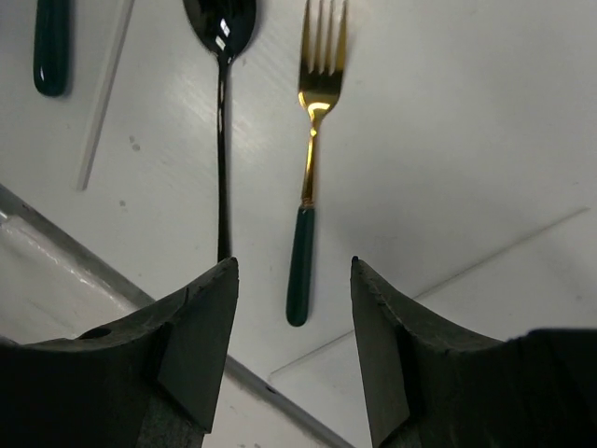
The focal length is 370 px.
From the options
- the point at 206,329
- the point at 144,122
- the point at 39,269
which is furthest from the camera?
the point at 39,269

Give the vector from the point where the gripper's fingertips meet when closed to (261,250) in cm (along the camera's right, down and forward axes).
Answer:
(-2.4, 0.0, 9.2)

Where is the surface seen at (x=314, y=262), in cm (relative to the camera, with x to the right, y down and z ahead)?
(0.6, 2.7, 24.1)

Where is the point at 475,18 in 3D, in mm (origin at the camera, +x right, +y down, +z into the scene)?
(88, -106, 187)

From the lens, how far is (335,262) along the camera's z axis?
0.239 meters

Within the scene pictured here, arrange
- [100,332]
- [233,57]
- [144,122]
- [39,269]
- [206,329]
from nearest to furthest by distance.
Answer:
1. [100,332]
2. [206,329]
3. [233,57]
4. [144,122]
5. [39,269]

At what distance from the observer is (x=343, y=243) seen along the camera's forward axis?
0.234 m

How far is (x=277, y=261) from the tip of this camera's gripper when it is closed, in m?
0.095

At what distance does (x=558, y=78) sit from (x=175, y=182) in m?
0.226

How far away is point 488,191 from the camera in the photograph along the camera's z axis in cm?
21.6

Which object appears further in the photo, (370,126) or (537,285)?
(537,285)

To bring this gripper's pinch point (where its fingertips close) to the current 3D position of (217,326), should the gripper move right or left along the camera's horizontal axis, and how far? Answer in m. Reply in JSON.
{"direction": "left", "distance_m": 0.022}

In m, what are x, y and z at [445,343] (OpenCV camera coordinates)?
(0.025, 0.022, 0.066)

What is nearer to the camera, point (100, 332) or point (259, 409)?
point (100, 332)

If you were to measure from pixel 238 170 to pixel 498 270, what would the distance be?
0.575ft

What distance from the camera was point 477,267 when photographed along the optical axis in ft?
0.760

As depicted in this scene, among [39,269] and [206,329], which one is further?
[39,269]

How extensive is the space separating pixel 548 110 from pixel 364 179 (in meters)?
0.107

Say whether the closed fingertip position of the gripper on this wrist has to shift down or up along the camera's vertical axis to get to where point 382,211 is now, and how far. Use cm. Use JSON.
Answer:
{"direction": "up", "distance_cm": 2.5}

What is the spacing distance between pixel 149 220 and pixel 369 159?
5.82 inches

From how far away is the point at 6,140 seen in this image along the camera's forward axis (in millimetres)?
232

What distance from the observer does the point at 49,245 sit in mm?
249

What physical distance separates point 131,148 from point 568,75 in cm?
25.3

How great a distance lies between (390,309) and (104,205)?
218 millimetres

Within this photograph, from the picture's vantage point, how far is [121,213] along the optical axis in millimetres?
241

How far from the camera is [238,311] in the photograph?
0.258m

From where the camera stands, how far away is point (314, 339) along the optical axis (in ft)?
0.853
